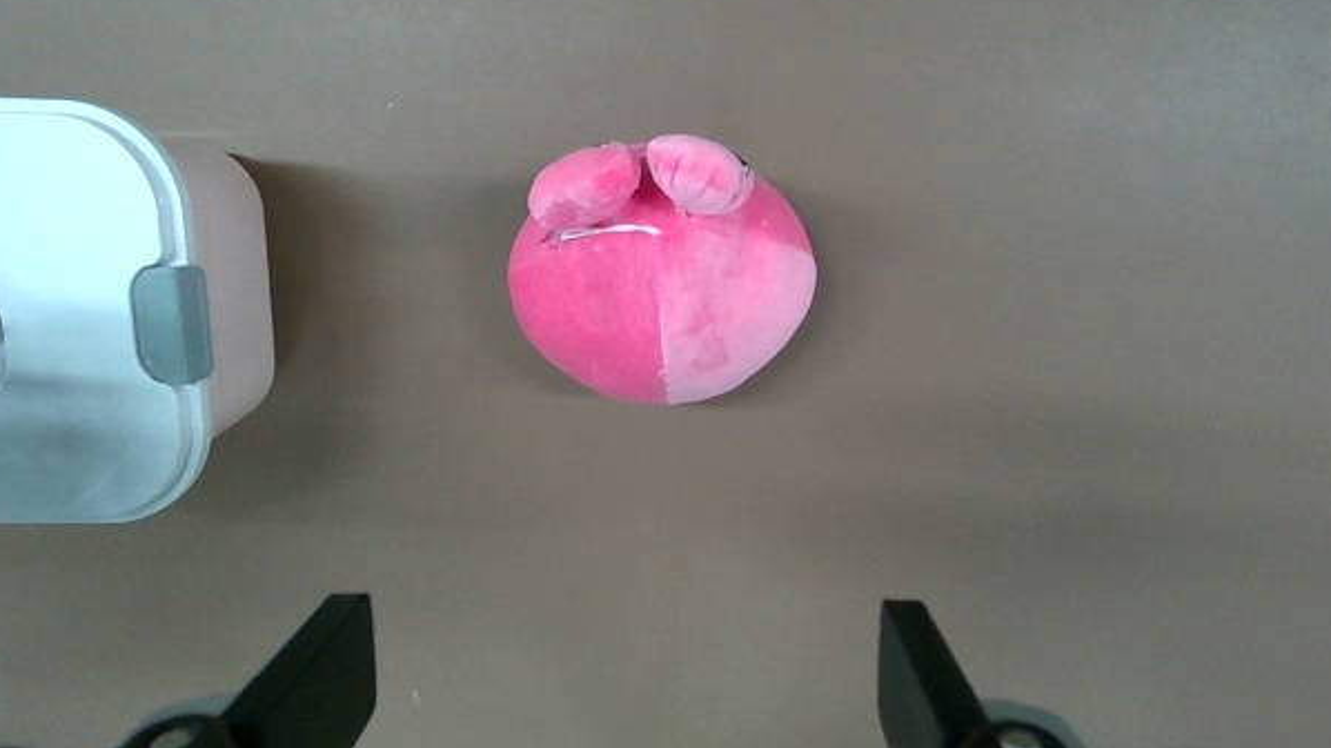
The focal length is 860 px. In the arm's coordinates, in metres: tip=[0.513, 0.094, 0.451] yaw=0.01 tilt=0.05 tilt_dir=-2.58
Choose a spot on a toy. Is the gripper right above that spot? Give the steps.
Toy: at (662, 279)
Where the gripper would land: (691, 334)
Error right in the image ≈ -0.016 m
Error up in the image ≈ 0.032 m
Image right, in the arm's axes = (cos(yaw), sin(yaw)) = (cos(0.01), sin(0.01)) = (1.000, 0.010)
Image up, in the arm's axes = (-sin(yaw), cos(yaw)) = (-0.010, 1.000)
Move = error right × image right + error up × image up = -0.016 × (1.000, 0.010) + 0.032 × (-0.010, 1.000) = (-0.016, 0.032) m
New position = tip + move = (0.513, 0.094) + (-0.016, 0.032) = (0.497, 0.126) m
Length of the move = √((-0.016)² + 0.032²) = 0.036 m
Lined up (within 0.02 m)? 0.036 ≥ 0.02, so no
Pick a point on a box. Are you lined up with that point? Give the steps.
Box: at (87, 217)
Where the gripper would land: (691, 334)
Error right in the image ≈ -0.316 m
Error up in the image ≈ 0.072 m
Image right, in the arm's axes = (cos(yaw), sin(yaw)) = (cos(0.01), sin(0.01)) = (1.000, 0.010)
Image up, in the arm's axes = (-sin(yaw), cos(yaw)) = (-0.010, 1.000)
Move = error right × image right + error up × image up = -0.316 × (1.000, 0.010) + 0.072 × (-0.010, 1.000) = (-0.317, 0.069) m
New position = tip + move = (0.513, 0.094) + (-0.317, 0.069) = (0.196, 0.163) m
Length of the move = √((-0.317)² + 0.069²) = 0.324 m
Lined up (within 0.02 m)? 0.324 ≥ 0.02, so no
